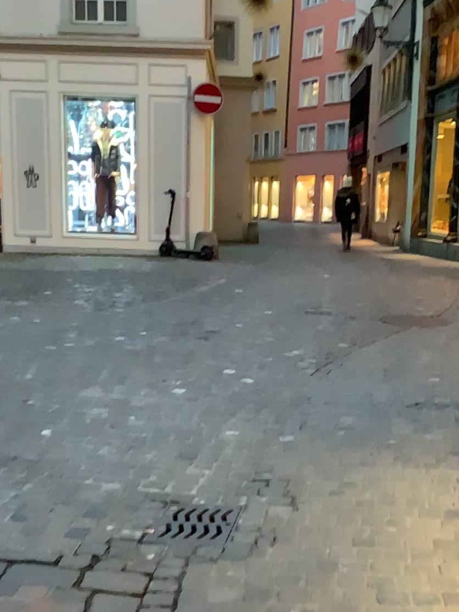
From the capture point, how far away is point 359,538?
306cm

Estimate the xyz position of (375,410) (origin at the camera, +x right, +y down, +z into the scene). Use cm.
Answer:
(79, 57, 472)

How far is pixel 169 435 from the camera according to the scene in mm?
4336

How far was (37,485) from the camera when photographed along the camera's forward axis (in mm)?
3607

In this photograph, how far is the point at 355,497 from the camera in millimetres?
3468

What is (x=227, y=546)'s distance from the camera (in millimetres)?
3042

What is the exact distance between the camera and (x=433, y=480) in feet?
11.9

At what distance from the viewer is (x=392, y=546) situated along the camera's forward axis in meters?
2.98

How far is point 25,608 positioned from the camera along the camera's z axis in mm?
2569

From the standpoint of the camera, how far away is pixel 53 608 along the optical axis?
8.49ft
